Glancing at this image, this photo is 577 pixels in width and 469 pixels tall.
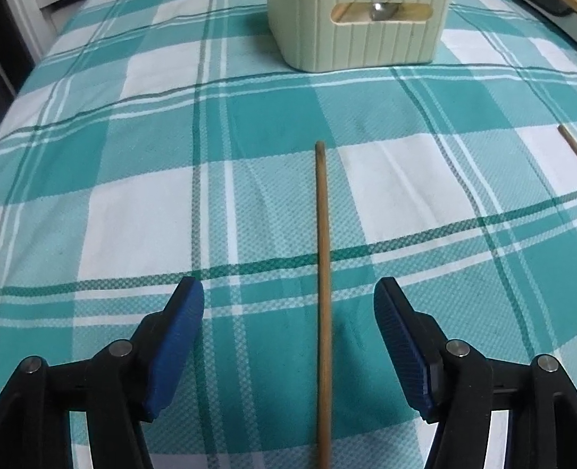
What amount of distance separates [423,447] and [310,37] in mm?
286

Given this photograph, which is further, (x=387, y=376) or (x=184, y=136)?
(x=184, y=136)

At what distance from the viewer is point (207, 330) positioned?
160 millimetres

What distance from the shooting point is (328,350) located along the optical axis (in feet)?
0.507

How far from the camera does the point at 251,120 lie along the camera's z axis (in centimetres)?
23.2

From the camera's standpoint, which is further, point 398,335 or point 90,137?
point 90,137

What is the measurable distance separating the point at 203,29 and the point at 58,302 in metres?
0.319

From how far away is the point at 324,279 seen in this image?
0.567 feet

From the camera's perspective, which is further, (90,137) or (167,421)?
(90,137)

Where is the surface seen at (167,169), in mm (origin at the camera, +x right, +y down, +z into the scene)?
(-83, -44, 212)

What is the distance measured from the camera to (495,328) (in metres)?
0.152

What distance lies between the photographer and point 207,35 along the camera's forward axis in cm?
30.2

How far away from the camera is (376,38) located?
0.237 meters

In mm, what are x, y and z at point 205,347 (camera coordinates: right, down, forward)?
(-41, 58, 156)

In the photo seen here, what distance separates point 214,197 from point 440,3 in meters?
0.251

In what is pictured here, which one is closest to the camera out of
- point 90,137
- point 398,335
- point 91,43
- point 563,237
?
point 398,335

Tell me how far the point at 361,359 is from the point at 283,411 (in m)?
0.045

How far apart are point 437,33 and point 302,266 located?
24.7 cm

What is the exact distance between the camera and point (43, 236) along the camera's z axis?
0.614 ft

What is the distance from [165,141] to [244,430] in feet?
0.650

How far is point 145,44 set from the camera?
0.303 meters

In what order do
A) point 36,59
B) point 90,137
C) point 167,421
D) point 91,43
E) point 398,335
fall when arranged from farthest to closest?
point 36,59 > point 91,43 > point 90,137 > point 167,421 > point 398,335

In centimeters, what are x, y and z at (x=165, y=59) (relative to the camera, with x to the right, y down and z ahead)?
(-12.6, -17.4, 28.1)
